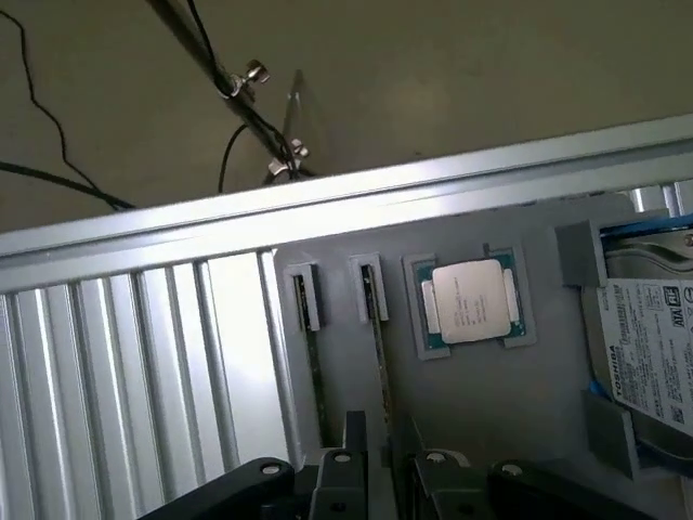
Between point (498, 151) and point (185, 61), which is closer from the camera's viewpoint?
point (498, 151)

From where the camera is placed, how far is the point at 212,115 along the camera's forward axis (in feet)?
3.61

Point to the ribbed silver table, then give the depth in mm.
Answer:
(108, 358), 255 mm

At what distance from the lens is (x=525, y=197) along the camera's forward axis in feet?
0.81

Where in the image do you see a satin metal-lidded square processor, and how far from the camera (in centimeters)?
(468, 303), 22.7 centimeters

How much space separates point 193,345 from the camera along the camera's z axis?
255 millimetres

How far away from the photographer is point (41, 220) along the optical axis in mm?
1114

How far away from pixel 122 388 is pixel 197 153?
3.109 feet

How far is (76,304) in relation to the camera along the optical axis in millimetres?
260

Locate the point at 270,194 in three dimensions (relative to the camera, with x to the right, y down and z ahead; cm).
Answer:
(-4.5, -4.2, 25.4)

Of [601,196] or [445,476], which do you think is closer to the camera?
[445,476]

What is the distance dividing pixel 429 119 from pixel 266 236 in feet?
3.05

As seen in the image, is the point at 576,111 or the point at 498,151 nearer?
the point at 498,151

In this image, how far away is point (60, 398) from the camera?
256mm

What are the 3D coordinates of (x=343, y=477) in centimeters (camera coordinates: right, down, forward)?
(0.0, 4.8, 9.6)

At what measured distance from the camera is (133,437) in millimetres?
254

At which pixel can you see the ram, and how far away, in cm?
(380,367), 23.7 cm

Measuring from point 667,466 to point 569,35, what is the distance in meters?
1.19

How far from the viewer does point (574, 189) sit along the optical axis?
247 millimetres

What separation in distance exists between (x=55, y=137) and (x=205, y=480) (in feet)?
3.95

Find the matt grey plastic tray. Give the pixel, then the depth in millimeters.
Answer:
(487,412), 237 millimeters
